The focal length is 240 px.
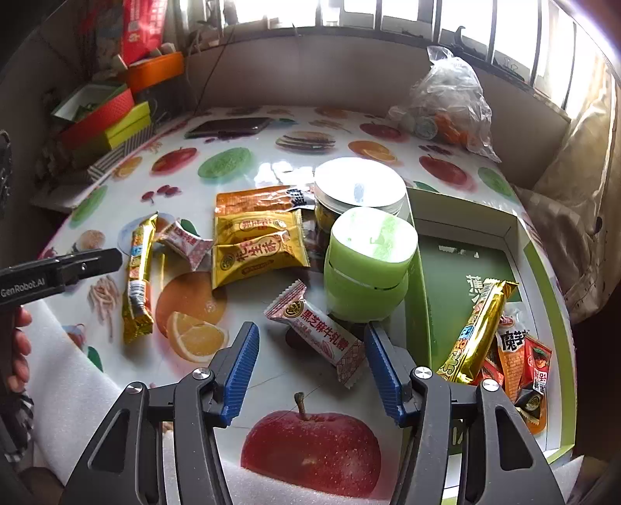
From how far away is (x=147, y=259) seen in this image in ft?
0.57

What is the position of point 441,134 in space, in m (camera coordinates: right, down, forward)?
(0.261, -0.256, 0.369)

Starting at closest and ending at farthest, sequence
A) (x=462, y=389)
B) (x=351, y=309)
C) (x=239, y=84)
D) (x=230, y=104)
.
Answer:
(x=462, y=389) < (x=351, y=309) < (x=239, y=84) < (x=230, y=104)

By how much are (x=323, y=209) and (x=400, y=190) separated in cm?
5.9

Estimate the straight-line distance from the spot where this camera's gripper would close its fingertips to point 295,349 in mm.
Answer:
30

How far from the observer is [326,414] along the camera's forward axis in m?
0.12

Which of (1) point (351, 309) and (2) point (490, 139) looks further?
(2) point (490, 139)

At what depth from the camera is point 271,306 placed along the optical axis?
0.514 ft

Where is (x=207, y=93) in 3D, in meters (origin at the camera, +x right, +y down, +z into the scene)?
(-0.287, -0.481, 0.498)

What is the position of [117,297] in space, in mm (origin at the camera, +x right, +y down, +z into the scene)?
(-181, 31, 169)

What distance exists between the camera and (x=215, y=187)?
0.871 feet

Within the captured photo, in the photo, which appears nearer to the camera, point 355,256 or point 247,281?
point 355,256

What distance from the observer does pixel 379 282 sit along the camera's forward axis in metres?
0.12

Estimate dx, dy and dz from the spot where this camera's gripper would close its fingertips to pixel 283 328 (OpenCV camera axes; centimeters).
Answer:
(-1.9, 0.7, 3.0)

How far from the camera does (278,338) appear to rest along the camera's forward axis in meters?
0.15

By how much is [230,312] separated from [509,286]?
0.731 ft

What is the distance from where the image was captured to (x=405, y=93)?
16.55 inches

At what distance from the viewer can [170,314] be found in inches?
6.38

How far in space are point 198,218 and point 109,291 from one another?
0.407ft

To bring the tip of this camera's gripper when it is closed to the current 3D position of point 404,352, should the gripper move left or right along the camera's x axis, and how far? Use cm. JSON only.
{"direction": "right", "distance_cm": 3.8}

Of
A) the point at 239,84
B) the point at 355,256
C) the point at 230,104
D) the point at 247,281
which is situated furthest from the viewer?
the point at 230,104

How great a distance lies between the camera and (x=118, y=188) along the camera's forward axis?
0.29m

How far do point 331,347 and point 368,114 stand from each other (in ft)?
1.72

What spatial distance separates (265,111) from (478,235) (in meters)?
0.50

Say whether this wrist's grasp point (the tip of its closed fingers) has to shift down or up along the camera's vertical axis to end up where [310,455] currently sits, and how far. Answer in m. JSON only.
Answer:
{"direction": "down", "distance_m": 0.075}

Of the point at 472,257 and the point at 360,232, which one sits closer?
the point at 360,232

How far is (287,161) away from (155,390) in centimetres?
29.9
